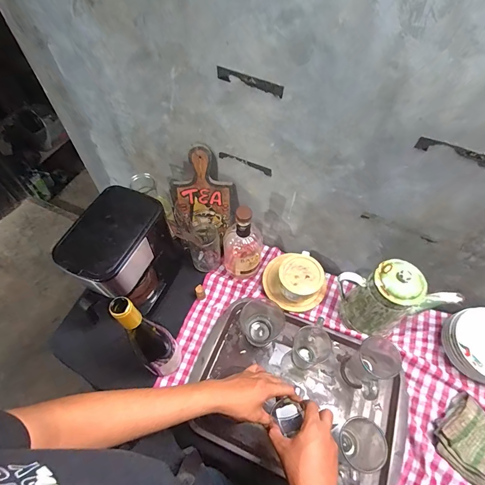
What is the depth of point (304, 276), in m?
0.693
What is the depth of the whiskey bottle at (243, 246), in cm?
72.6
